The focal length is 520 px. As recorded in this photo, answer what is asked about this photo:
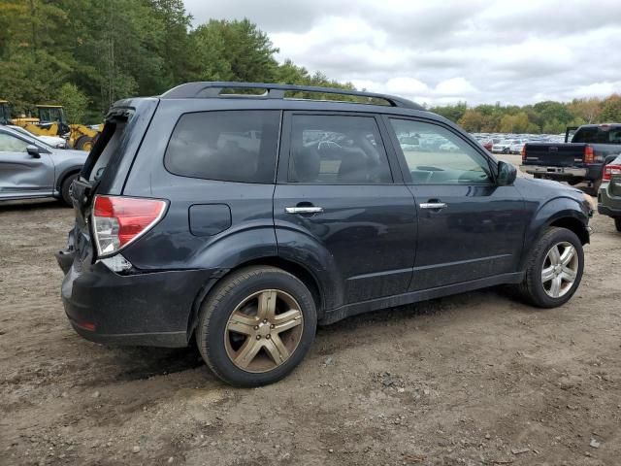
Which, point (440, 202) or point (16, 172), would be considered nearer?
point (440, 202)

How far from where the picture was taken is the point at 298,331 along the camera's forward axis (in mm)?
3332

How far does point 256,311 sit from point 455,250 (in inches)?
65.8

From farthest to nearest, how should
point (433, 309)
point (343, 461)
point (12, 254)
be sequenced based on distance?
point (12, 254), point (433, 309), point (343, 461)

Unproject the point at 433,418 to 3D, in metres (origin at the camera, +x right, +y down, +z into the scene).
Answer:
(0.70, 1.05, 2.97)

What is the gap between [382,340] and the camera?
4023mm

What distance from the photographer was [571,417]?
3.01 metres

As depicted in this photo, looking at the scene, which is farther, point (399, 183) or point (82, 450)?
point (399, 183)

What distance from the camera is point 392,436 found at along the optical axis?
2.81 metres

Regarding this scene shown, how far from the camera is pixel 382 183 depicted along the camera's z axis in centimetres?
370

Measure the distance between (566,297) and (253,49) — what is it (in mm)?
75143

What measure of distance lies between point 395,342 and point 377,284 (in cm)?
58

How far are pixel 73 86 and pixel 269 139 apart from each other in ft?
160

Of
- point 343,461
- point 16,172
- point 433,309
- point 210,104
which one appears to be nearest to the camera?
point 343,461

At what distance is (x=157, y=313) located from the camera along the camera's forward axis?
2.96m

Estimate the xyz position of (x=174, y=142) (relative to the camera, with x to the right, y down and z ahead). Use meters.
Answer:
(-0.79, -0.53, 3.05)

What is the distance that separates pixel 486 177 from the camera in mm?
4254

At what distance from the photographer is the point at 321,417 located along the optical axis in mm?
2977

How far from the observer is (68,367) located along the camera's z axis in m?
3.49

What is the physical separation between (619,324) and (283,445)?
10.7 ft

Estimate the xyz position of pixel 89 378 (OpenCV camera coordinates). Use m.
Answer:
(-1.41, 0.93, 3.36)

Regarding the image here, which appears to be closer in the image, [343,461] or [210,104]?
[343,461]

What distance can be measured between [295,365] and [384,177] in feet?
4.72
